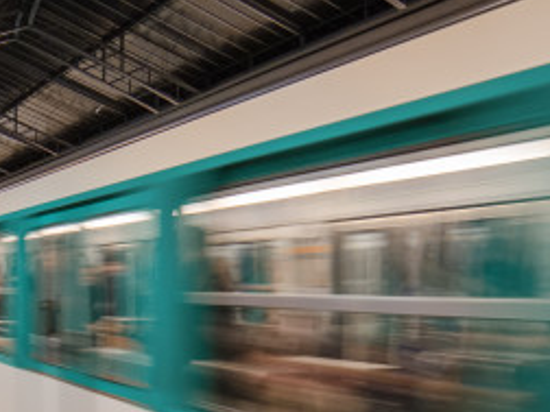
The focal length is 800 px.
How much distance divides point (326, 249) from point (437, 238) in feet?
1.13

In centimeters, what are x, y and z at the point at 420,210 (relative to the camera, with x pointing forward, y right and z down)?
(195, 33, 1)

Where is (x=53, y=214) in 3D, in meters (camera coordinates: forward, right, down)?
(3.91, -1.12, 0.04)

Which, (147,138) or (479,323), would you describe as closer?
(479,323)

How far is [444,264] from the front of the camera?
189 cm

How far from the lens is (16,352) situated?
4.32 m

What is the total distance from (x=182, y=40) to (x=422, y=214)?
48.4 feet

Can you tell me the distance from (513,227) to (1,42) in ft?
55.4

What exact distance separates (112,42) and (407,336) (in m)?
17.0

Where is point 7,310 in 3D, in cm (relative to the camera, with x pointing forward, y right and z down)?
(444, -155, 61)

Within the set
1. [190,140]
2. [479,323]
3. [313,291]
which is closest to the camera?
[479,323]

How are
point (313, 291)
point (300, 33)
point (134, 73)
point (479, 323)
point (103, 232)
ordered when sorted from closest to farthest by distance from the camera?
point (479, 323)
point (313, 291)
point (103, 232)
point (300, 33)
point (134, 73)

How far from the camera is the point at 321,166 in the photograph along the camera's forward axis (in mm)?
2214

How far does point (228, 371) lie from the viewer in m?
2.58

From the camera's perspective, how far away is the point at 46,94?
21.6m

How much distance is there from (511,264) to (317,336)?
2.04ft

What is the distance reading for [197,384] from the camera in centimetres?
271

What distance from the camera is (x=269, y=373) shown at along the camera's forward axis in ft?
7.85

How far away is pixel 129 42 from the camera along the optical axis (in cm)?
1758

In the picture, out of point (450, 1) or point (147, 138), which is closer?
point (450, 1)

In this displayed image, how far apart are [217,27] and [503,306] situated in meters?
14.1

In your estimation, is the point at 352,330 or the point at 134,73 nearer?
the point at 352,330

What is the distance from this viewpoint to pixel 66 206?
376cm
